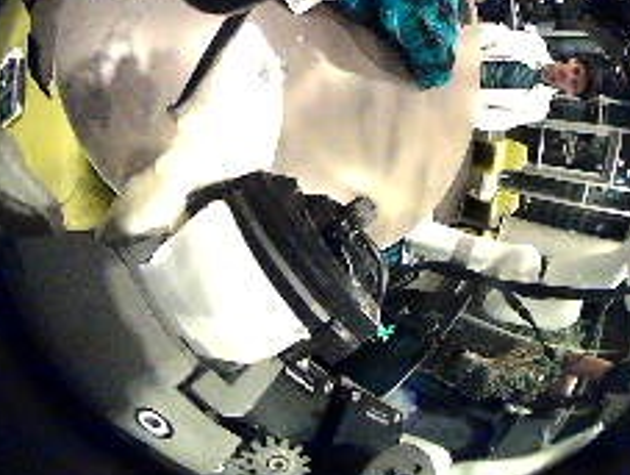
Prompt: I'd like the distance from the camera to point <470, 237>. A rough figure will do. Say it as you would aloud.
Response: four hundred twenty-eight millimetres

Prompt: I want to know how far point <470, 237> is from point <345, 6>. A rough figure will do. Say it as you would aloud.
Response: five hundred eighteen millimetres

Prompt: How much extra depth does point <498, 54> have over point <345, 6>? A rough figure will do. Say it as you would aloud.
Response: three hundred twenty-three millimetres

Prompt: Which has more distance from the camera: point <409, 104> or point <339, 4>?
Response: point <409, 104>

